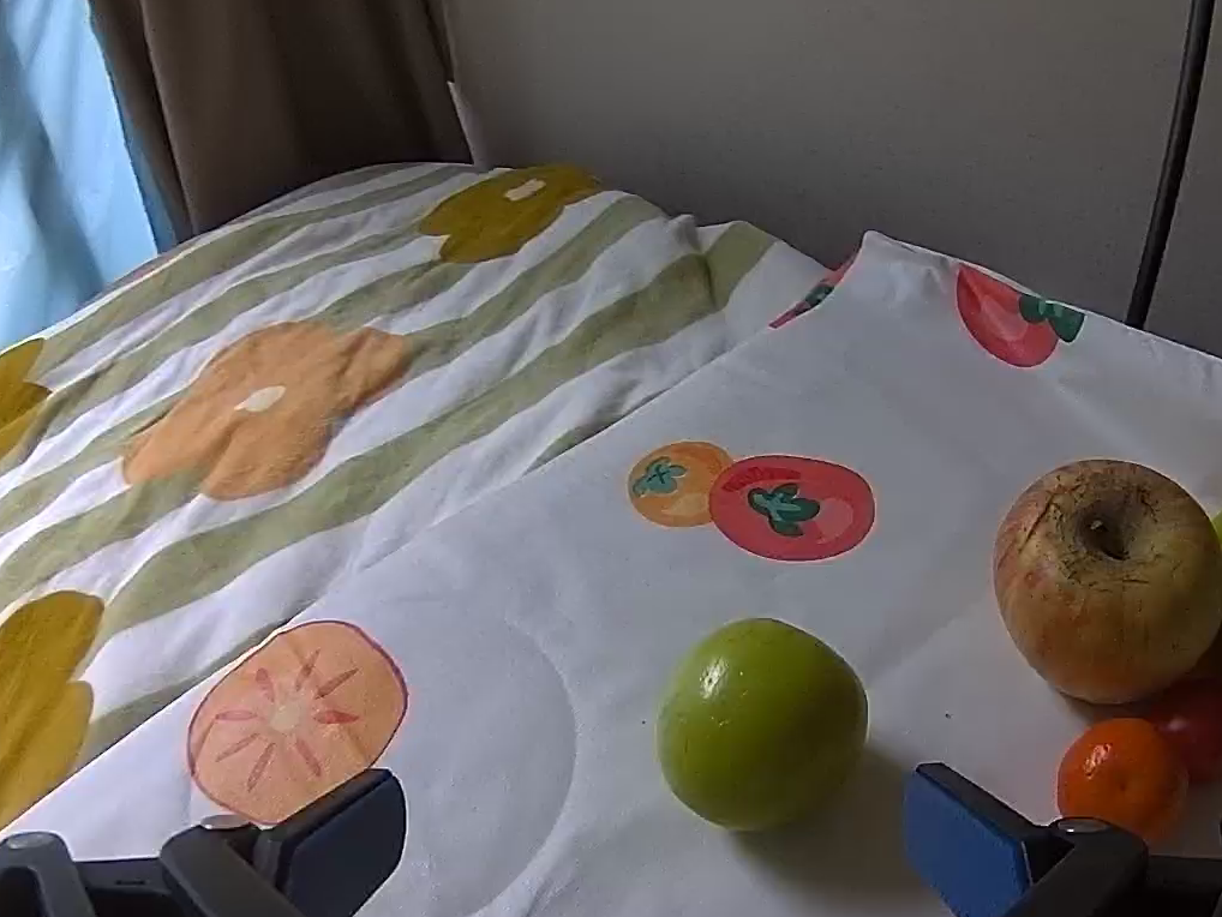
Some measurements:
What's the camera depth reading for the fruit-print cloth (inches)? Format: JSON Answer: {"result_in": 14.8}
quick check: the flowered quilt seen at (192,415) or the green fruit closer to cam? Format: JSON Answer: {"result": "green fruit"}
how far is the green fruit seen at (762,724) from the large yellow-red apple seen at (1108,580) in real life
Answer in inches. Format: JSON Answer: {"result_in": 4.0}
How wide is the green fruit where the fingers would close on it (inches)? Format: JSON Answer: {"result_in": 2.1}
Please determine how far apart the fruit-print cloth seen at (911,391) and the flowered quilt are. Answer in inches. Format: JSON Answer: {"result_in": 26.9}
